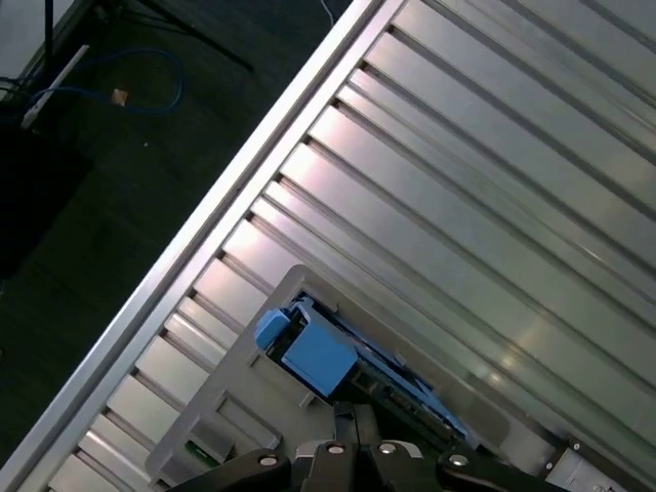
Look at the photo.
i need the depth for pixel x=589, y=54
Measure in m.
0.337
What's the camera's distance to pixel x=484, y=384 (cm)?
32.7
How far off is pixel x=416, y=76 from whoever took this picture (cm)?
33.9
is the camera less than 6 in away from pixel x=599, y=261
no
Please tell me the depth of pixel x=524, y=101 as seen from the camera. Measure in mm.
336
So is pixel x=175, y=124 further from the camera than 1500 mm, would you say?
no
